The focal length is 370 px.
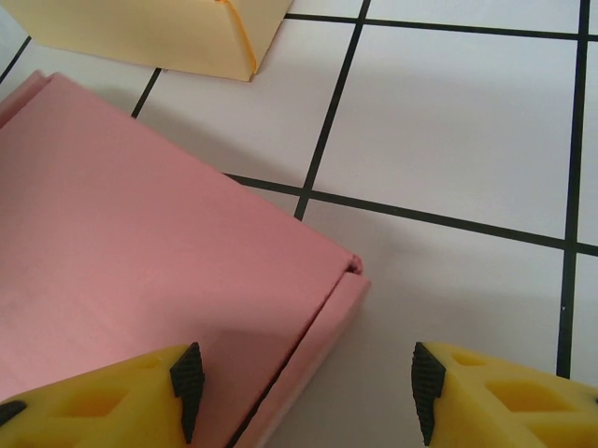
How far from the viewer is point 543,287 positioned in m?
0.13

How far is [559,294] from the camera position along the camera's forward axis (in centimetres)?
12.6

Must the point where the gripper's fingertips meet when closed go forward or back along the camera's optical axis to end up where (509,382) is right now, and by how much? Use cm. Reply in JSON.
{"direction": "back", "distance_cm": 2.4}

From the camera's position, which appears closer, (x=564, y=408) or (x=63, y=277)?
(x=564, y=408)

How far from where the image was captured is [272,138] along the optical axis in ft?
0.55

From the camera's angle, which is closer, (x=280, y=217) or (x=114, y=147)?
(x=280, y=217)

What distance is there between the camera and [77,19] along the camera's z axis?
18.6 centimetres

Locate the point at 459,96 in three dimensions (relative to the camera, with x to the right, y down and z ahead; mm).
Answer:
(71, -58, 161)

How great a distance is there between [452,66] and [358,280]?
12.3 centimetres

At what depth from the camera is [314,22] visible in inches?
7.55

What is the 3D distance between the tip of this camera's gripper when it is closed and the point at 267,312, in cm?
1.7

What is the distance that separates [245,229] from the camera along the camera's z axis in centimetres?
11.1

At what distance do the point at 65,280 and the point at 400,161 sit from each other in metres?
0.13

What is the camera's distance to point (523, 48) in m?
0.17

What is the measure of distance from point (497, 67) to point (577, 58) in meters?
0.03

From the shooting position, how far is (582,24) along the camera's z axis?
0.539 feet

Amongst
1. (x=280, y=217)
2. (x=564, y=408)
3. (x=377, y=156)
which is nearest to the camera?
(x=564, y=408)

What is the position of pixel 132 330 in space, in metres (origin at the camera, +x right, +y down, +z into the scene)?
(-0.048, 0.030, 0.106)

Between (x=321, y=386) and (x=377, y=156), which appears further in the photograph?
(x=377, y=156)

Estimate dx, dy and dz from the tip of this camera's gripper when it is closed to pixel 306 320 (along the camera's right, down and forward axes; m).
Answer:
(0.000, -0.010, 0.005)

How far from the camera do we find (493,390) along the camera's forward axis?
2.70 inches

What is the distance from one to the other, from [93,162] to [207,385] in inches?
3.47

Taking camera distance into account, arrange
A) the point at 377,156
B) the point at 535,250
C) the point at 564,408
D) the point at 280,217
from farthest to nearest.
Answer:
1. the point at 377,156
2. the point at 535,250
3. the point at 280,217
4. the point at 564,408

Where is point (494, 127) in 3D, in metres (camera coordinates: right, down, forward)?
(0.082, -0.042, 0.153)

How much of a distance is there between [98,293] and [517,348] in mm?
136

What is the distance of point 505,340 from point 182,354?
10.5 centimetres

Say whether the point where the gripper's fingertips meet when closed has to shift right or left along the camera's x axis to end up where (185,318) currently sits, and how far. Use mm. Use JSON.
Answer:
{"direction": "left", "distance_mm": 34}
